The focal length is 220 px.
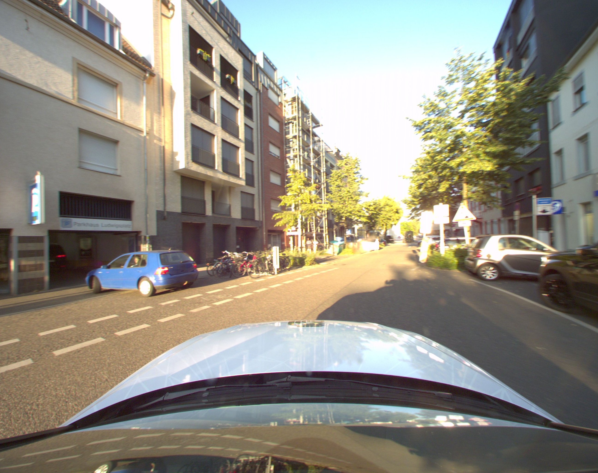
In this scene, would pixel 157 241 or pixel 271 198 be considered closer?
pixel 157 241

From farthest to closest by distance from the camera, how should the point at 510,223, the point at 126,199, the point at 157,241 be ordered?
the point at 510,223
the point at 157,241
the point at 126,199

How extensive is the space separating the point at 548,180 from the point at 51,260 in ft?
85.5

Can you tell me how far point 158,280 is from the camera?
6.94 m

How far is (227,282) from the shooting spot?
29.7ft

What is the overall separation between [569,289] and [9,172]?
15.7 meters

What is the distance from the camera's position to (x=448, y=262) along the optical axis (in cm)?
1050

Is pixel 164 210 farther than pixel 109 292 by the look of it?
Yes

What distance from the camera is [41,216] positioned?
760 cm

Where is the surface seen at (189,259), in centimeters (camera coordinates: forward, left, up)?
(824, 419, -86)

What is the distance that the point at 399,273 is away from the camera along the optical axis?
9242mm

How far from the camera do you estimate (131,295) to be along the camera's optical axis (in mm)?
7428

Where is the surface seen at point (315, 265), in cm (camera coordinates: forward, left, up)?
(1377, -73, -181)

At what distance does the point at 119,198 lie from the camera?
1052 cm

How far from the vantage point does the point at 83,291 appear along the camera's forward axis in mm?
8339

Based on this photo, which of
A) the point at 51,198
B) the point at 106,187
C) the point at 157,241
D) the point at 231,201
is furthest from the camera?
the point at 231,201

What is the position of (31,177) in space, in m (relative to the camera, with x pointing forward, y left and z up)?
(8.11, 9.87, 2.06)

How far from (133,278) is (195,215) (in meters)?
7.45

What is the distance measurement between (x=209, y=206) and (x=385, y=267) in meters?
11.7

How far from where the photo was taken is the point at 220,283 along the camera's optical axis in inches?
346

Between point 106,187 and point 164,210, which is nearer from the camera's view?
point 106,187

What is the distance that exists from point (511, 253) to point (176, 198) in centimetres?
1552

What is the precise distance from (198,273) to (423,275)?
27.9 feet
